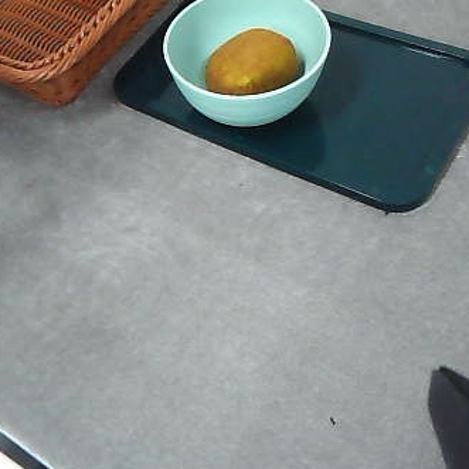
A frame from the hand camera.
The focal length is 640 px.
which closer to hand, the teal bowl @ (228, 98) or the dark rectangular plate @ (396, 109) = teal bowl
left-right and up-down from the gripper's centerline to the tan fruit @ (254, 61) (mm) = right 43, up 23
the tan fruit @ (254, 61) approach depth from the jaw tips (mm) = 372
